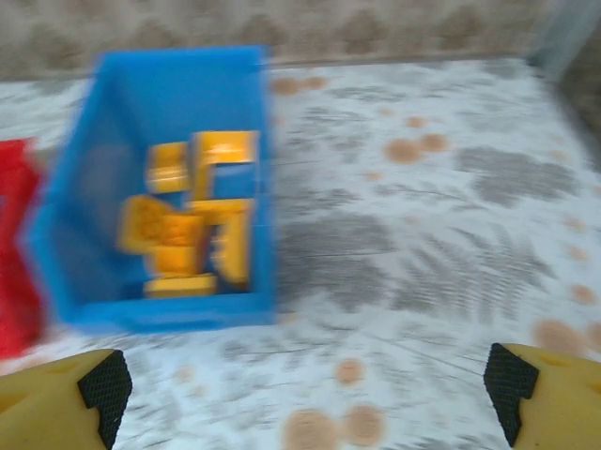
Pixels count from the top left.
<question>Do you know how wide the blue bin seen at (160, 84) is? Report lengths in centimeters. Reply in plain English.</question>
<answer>Maybe 15.1 cm.</answer>
